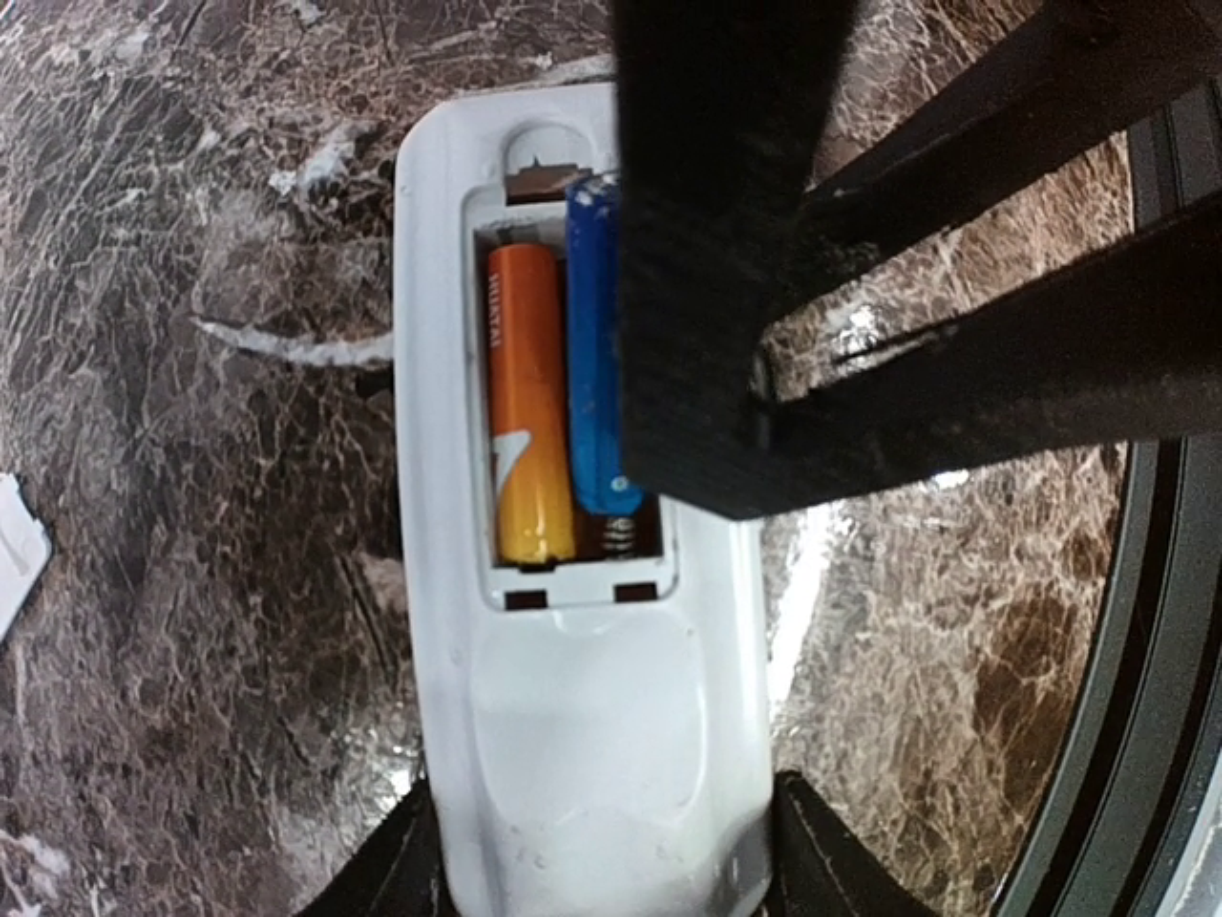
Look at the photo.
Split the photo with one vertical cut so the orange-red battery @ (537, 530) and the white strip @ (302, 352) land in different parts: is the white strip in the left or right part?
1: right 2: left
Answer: 2: left
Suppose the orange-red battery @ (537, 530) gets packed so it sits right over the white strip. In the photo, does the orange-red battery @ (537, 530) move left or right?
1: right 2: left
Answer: 2: left
